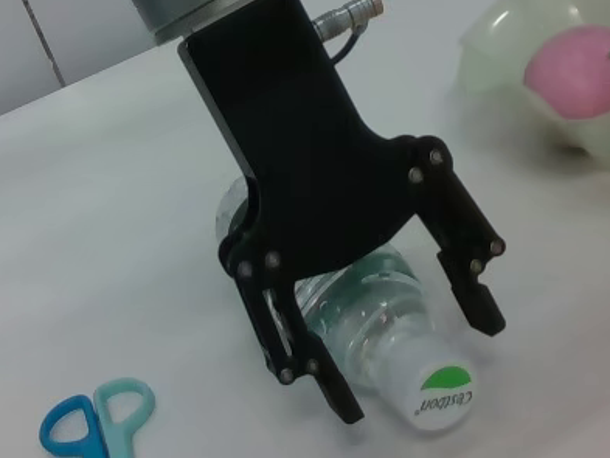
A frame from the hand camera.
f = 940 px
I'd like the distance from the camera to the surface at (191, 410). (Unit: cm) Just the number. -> 43
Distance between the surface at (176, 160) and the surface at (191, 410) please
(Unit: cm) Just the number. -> 27
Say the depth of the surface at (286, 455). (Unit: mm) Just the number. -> 394
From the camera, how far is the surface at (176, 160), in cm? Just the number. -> 66
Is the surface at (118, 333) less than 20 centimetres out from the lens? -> Nope.
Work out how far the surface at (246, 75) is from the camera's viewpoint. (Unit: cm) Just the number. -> 31
